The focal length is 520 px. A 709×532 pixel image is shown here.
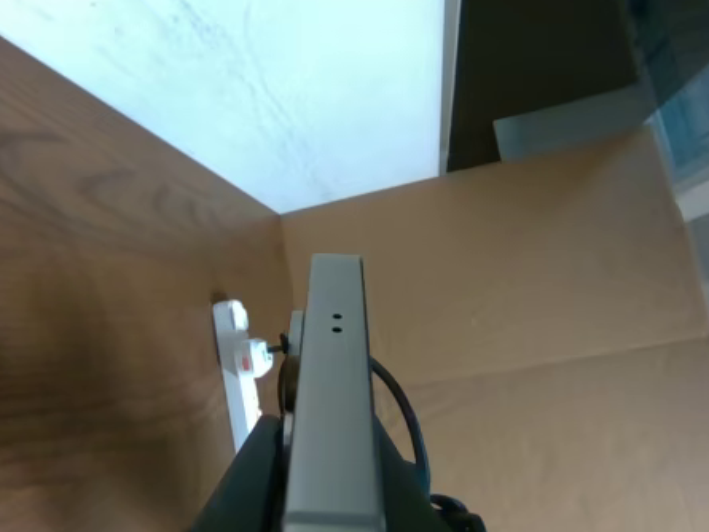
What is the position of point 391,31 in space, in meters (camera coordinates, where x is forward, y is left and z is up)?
(0.511, -0.036, 0.233)

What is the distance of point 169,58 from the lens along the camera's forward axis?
476 mm

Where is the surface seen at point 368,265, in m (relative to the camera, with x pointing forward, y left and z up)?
(1.104, -0.029, 0.002)

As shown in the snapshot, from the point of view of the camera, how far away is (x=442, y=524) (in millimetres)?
60

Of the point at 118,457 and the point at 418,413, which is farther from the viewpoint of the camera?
the point at 418,413

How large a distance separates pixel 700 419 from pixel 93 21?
1.088 meters

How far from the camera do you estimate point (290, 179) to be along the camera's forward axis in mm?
926

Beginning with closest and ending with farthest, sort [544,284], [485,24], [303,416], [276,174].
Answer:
[303,416], [485,24], [276,174], [544,284]

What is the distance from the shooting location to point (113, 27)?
0.419 metres

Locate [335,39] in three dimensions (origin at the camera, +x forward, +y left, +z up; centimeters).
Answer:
(50.2, 1.9, 22.2)

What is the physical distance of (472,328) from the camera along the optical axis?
1.044m

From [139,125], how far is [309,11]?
27.2 cm

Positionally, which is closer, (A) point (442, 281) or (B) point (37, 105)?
(B) point (37, 105)

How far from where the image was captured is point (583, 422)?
982 millimetres

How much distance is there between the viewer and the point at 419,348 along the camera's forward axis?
3.482 feet

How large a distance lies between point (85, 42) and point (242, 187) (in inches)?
19.46

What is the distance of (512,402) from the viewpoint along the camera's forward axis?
1.013 meters

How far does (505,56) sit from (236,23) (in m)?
0.581

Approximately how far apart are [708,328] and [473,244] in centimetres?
43.3

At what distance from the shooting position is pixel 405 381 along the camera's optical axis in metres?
1.060

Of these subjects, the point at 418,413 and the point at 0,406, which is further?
the point at 418,413

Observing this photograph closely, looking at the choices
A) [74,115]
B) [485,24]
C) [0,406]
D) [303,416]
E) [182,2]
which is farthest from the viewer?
[485,24]

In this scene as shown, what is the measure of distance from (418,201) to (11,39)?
808mm
